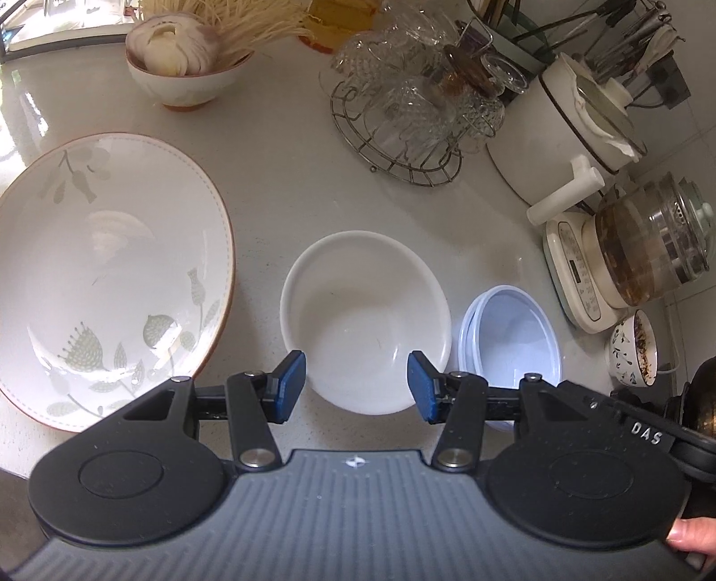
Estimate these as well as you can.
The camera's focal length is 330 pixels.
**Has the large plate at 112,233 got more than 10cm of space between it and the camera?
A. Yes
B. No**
A. Yes

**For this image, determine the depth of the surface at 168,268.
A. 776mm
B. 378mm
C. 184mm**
C. 184mm

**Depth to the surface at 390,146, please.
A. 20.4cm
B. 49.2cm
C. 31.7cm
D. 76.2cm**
C. 31.7cm

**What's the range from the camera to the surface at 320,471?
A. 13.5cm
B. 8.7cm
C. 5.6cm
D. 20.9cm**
C. 5.6cm

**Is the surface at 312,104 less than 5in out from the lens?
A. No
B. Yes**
A. No

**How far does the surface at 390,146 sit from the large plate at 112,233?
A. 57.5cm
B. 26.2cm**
B. 26.2cm

